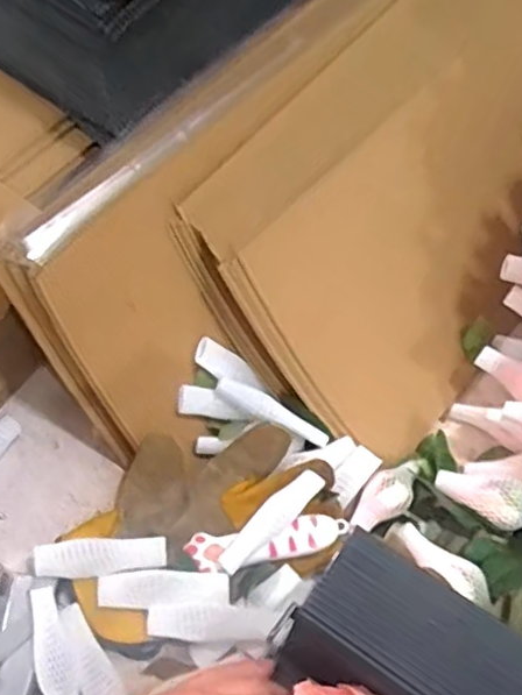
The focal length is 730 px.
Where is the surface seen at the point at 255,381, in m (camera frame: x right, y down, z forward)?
(-0.004, 0.027, 0.578)

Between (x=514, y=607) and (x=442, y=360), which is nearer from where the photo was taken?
(x=514, y=607)

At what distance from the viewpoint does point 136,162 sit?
480 mm

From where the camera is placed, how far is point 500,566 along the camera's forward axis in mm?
519

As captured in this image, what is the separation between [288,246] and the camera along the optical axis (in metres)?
0.54

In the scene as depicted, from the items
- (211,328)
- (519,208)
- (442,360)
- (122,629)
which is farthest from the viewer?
(519,208)

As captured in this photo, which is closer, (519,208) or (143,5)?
(143,5)

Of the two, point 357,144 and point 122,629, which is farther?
point 357,144

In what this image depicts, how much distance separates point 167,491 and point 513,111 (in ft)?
1.46

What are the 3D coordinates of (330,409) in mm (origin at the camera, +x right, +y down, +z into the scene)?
(53, 48, 565)

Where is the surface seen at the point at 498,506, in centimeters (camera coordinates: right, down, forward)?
(17.1, 11.6, 53.1)

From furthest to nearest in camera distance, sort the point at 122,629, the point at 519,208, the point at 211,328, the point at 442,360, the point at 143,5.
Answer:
1. the point at 519,208
2. the point at 442,360
3. the point at 211,328
4. the point at 122,629
5. the point at 143,5

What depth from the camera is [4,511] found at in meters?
0.55

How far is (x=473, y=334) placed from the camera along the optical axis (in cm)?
63.1

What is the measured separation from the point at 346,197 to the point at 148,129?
158 millimetres

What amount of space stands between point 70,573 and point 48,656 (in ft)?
0.18

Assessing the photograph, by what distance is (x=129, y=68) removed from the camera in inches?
18.23

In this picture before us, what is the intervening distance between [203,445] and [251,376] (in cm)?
6.6

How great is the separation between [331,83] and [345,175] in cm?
7.1

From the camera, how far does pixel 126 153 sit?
18.94 inches

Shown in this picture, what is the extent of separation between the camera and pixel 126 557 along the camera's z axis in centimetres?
50.3

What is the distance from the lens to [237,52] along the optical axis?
539 mm

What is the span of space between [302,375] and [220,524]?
12.7 centimetres
